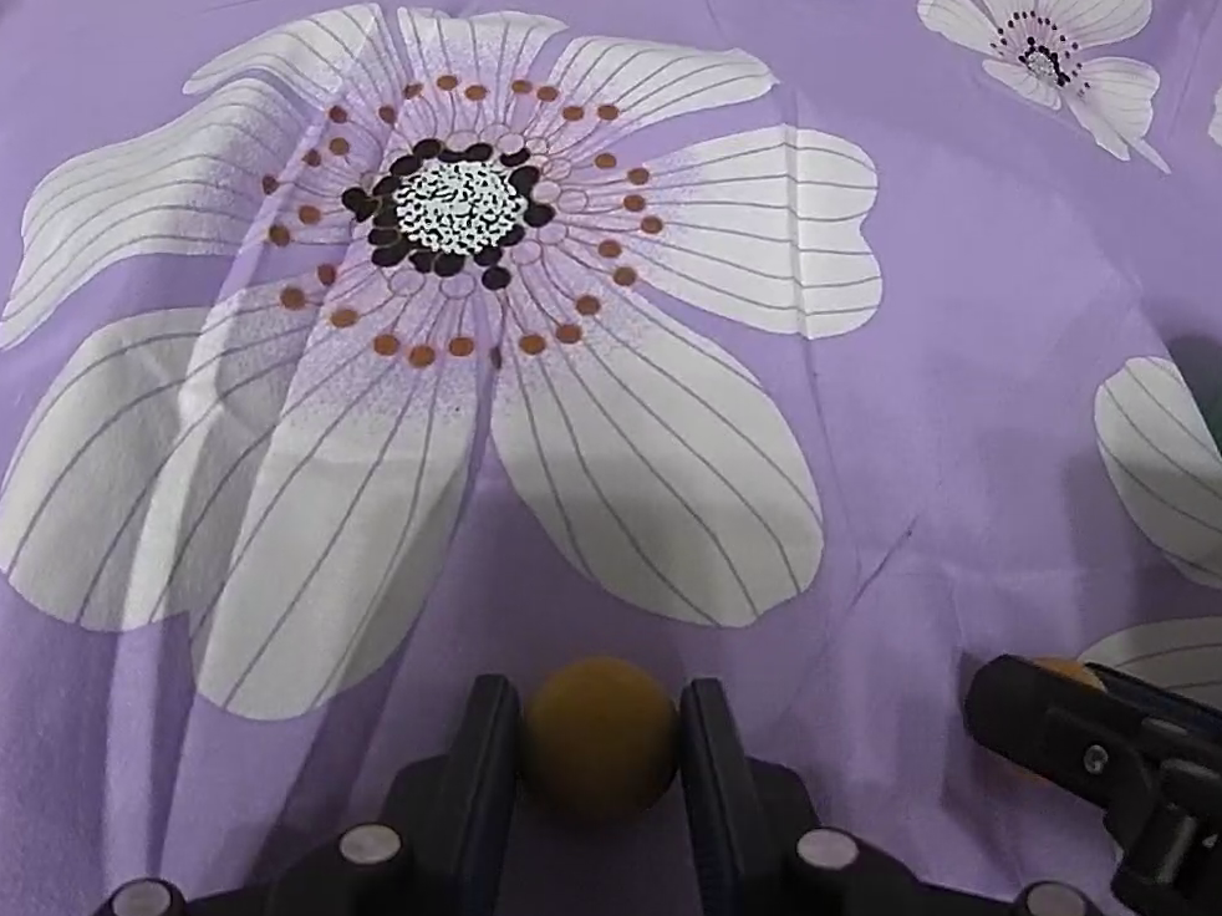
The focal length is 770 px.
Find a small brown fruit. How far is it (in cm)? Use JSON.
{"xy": [602, 739], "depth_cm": 10.7}
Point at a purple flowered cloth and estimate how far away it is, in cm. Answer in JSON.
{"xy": [731, 111], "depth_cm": 20.3}
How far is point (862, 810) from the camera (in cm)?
13.0
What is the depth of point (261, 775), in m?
0.11
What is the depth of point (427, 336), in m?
0.16
